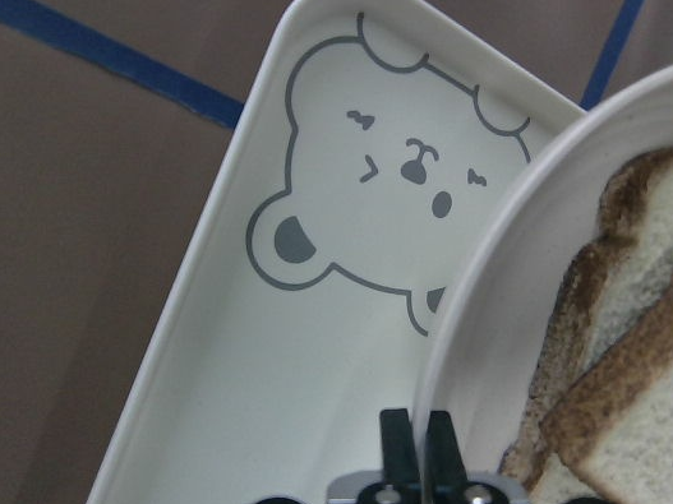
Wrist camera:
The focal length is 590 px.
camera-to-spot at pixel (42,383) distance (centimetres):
16.9
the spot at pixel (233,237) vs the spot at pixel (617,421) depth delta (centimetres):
2.5
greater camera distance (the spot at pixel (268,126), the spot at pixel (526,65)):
spot at pixel (526,65)
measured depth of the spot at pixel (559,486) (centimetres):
16.5
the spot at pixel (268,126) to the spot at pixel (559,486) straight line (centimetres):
13.4
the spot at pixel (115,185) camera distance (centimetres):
16.7
